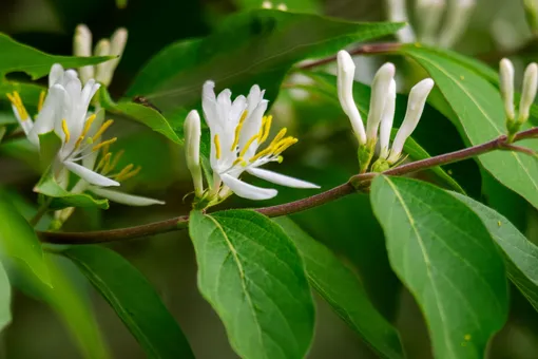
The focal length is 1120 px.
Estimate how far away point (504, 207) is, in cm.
21.4
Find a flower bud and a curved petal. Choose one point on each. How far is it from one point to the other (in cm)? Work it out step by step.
Flower bud: at (349, 94), depth ≈ 18.2 cm
Curved petal: at (123, 197), depth ≈ 19.1 cm
Gap in the image plane ≈ 4.1 cm
Depth gap = 19.1 - 18.2 = 0.9 cm
Total distance = √(gap in the image plane² + depth gap²) = √(4.1² + 0.9²) = 4.2 cm
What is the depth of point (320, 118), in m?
0.283
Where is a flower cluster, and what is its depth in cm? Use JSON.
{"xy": [79, 128], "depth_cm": 18.2}
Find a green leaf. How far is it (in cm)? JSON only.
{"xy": [246, 56], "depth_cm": 22.1}
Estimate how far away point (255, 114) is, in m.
0.177
